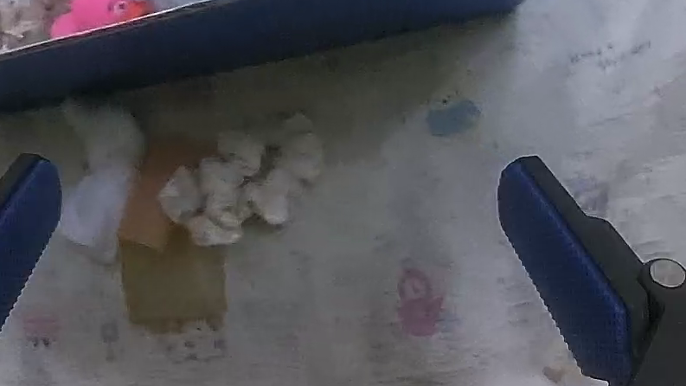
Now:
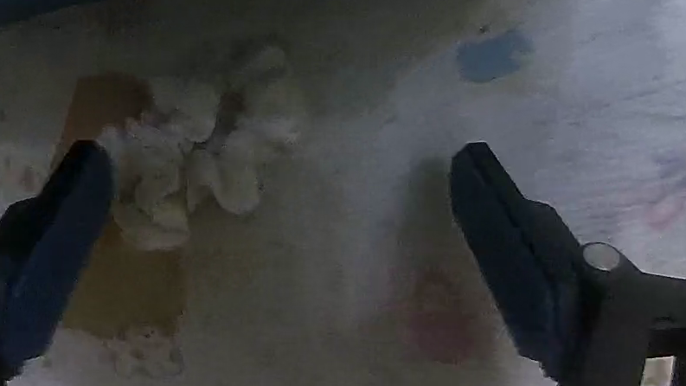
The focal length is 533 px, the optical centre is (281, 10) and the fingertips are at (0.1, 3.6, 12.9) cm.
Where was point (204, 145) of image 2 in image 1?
[253, 178]
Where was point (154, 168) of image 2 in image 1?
[218, 190]
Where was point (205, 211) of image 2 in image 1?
[251, 224]
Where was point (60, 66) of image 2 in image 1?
[138, 128]
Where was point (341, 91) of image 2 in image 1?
[347, 144]
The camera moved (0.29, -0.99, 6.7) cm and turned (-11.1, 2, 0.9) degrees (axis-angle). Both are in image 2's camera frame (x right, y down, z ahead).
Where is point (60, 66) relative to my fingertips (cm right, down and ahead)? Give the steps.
Same point in image 1: (138, 128)
Lens distortion: too large to triangulate
Estimated depth ~ 17.1 cm
Right of the camera ~ -7.6 cm
Down from the camera ~ 1.9 cm
Offset = (right, down, depth) - fingertips = (-7.6, 1.9, 17.1) - (0.1, 3.6, 12.9) = (-7.7, -1.7, 4.2) cm
Would closing now pinch that exact spot? no
